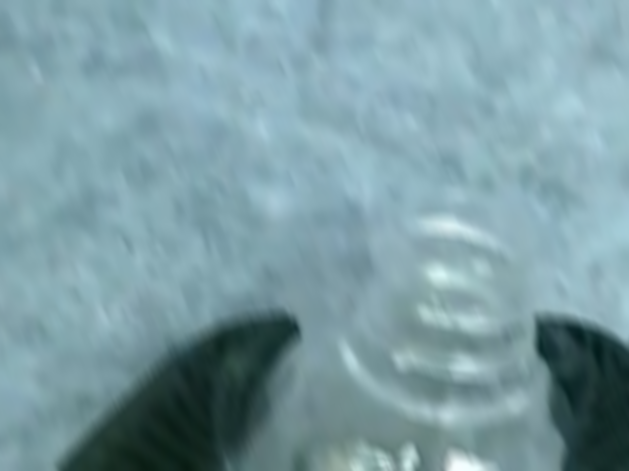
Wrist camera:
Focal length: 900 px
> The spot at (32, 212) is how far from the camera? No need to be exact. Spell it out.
One hundred twenty-five millimetres.
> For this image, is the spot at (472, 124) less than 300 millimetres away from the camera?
Yes.
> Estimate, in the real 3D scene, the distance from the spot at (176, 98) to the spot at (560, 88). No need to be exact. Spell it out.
Forty-nine millimetres.
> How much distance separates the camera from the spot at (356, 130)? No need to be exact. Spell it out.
One hundred sixteen millimetres.
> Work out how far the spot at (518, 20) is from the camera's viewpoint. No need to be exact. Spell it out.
One hundred nine millimetres.
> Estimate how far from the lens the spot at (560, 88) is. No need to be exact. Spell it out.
One hundred twelve millimetres.
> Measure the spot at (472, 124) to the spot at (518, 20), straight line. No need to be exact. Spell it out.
Fifteen millimetres.
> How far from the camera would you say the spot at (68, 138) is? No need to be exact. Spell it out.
One hundred twenty millimetres.
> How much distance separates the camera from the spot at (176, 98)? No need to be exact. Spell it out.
One hundred seventeen millimetres.
